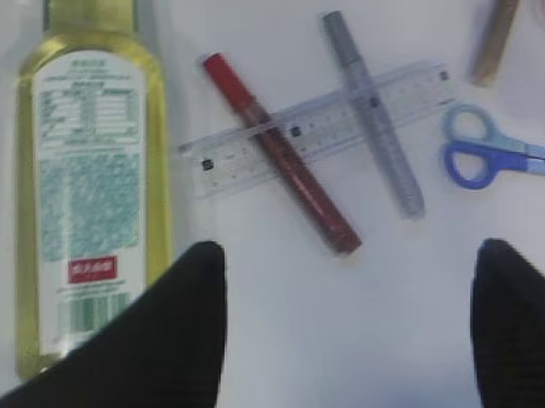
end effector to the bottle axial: 13.9 cm.
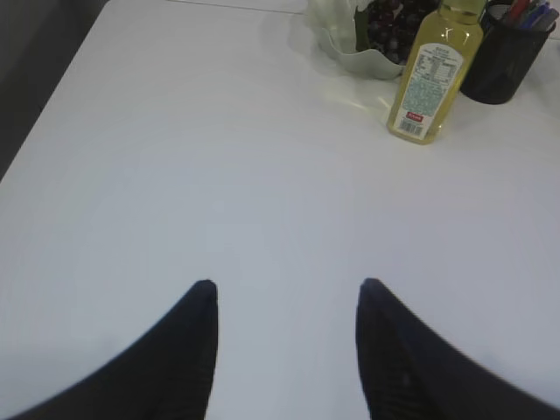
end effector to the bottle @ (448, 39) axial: 34.1 cm.
